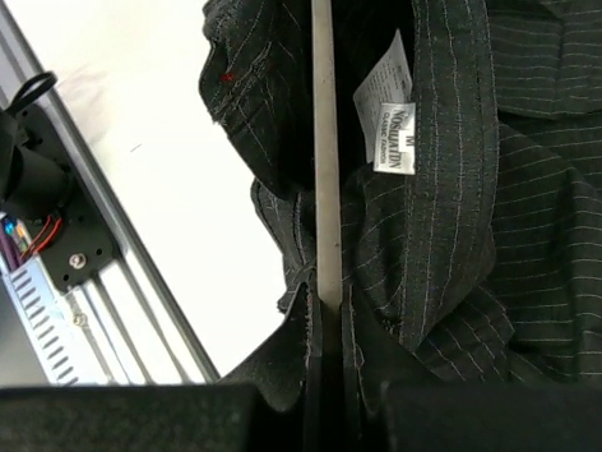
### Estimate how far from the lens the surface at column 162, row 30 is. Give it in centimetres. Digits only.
52.3

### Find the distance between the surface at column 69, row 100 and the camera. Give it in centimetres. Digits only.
53.7

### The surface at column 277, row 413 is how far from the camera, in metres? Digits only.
0.044

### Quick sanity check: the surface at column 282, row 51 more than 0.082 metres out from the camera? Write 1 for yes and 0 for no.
1

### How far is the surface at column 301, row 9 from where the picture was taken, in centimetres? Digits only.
19.1

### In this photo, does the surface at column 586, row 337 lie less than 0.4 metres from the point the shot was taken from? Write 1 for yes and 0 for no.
1

